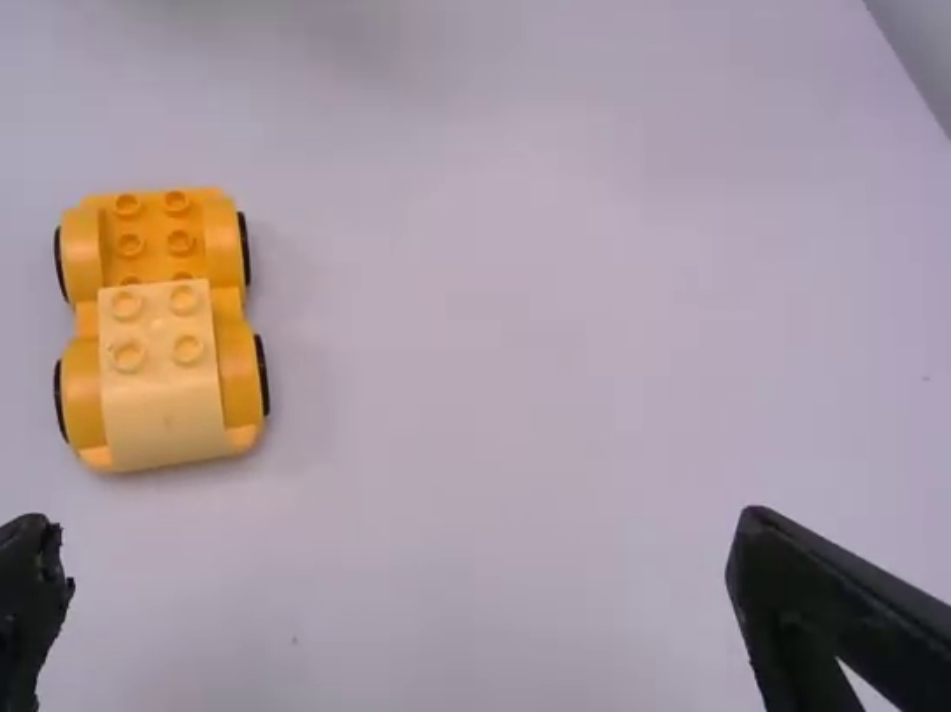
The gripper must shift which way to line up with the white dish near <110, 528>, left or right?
white dish not found

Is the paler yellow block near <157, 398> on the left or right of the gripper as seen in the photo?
left

